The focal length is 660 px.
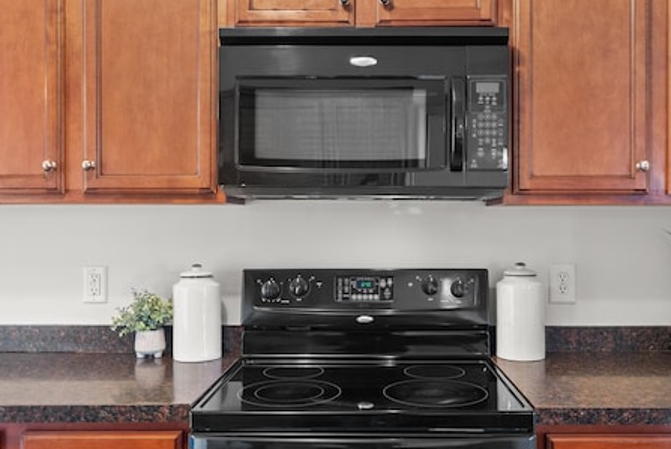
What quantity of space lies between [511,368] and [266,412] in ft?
2.42

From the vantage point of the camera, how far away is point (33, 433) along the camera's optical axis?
148 cm

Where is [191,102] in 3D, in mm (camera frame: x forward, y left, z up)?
(1791, 388, 329)

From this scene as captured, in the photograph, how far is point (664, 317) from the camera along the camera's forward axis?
6.67ft

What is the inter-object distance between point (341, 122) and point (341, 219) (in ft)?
1.45

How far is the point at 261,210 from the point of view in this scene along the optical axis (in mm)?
2104

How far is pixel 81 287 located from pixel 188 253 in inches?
14.1

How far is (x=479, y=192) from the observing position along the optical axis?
1.72m

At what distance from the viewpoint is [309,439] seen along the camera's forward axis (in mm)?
1432

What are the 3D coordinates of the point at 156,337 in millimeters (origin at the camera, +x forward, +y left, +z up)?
(1969, 526, -332)

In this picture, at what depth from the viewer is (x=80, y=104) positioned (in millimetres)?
1805

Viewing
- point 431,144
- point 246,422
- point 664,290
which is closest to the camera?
point 246,422

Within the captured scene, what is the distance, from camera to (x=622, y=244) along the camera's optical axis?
205cm

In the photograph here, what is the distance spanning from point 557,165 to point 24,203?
1.45 m

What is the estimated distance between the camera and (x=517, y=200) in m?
1.77

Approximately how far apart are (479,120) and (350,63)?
0.37 m

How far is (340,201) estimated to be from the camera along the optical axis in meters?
2.10

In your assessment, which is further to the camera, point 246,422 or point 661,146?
point 661,146

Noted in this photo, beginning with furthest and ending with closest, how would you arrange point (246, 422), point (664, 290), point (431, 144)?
point (664, 290)
point (431, 144)
point (246, 422)

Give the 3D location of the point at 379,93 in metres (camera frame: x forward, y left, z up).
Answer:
(1.72, -0.12, 0.34)

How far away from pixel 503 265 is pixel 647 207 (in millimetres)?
489

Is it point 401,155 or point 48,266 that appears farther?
point 48,266
